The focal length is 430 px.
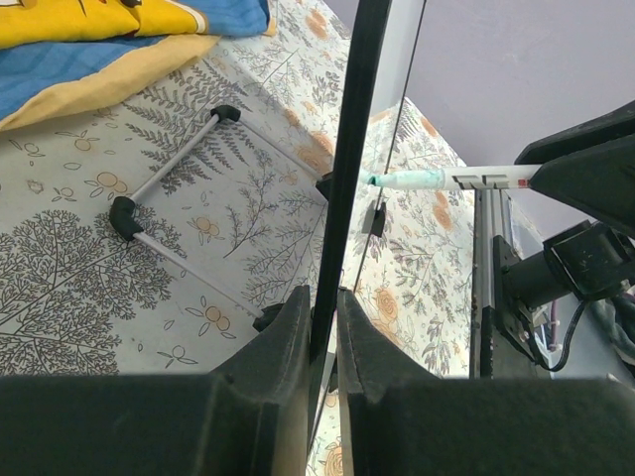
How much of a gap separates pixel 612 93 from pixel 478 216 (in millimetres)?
302

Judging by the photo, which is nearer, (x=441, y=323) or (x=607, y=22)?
(x=441, y=323)

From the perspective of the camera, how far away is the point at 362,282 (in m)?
0.356

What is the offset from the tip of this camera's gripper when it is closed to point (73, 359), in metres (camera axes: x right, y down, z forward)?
(-0.108, 0.032, 0.037)

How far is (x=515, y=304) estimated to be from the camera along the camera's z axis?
20.76 inches

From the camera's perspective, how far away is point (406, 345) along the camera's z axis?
0.351 meters

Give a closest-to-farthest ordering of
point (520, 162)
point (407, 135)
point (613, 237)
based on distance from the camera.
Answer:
1. point (520, 162)
2. point (613, 237)
3. point (407, 135)

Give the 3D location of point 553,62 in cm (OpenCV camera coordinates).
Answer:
(37.6, -27.9, 66.4)

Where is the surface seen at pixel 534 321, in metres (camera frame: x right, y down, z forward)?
(0.288, 0.111, 0.552)

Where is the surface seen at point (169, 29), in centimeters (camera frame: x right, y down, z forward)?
(-11.0, -15.5, 32.0)

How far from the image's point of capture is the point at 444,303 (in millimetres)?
430

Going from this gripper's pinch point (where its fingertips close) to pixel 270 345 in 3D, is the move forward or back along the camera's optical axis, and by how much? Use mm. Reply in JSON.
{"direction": "back", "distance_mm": 57}

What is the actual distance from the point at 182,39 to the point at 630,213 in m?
0.317

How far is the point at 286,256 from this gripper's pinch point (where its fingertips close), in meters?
0.163

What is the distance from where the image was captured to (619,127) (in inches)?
6.98

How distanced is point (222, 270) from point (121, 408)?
0.237 meters

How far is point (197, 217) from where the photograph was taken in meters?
0.274

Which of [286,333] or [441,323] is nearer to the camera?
[286,333]

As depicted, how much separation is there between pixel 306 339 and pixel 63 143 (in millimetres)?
207

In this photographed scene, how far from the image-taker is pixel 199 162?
0.300 metres

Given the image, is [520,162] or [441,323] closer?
[520,162]

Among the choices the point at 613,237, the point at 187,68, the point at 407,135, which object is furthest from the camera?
the point at 407,135

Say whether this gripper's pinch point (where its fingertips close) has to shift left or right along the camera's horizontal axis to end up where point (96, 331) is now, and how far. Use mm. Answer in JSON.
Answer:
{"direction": "left", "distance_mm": 105}

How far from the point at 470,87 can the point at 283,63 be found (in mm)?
402

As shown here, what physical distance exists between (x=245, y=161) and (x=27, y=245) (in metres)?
0.170

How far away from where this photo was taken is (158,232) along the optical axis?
0.248m

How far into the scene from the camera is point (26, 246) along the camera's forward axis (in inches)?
7.77
